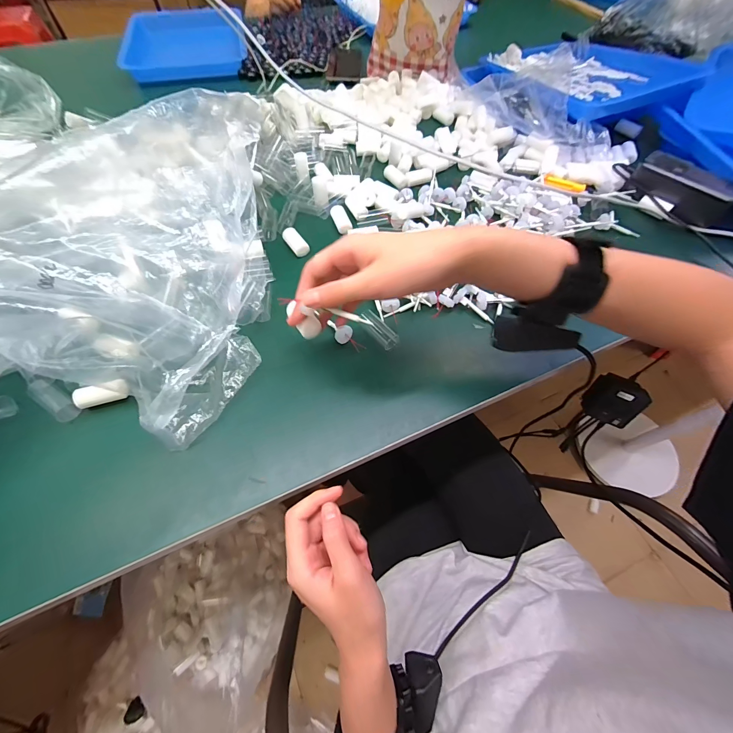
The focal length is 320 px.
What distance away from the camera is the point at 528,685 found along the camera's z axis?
29.2cm

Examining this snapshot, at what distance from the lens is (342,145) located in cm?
54.9

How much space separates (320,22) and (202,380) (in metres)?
1.059

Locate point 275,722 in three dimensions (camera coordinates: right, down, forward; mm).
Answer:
(-93, 363, 329)

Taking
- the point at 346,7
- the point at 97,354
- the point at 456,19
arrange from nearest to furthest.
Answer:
the point at 97,354
the point at 456,19
the point at 346,7

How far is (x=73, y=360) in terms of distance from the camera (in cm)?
29.0

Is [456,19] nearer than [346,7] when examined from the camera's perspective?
Yes

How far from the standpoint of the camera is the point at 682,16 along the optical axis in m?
0.744

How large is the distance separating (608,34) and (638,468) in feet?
3.862

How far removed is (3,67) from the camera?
0.541 meters

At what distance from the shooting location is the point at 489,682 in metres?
0.299

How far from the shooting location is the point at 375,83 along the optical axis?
633 mm

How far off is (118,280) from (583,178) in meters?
0.678

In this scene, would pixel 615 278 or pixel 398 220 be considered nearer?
pixel 615 278

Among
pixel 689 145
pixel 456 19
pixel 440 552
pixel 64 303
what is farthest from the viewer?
pixel 456 19

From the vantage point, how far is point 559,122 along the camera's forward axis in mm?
471

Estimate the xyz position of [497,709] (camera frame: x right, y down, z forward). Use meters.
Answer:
(0.112, 0.293, 0.277)

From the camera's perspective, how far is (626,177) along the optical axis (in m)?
0.505

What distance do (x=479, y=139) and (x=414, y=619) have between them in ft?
2.410

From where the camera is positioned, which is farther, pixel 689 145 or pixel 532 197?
pixel 689 145

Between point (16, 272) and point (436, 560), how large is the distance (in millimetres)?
538

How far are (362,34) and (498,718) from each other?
123.2 cm

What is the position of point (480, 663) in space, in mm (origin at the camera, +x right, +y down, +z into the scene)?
(117, 306, 333)
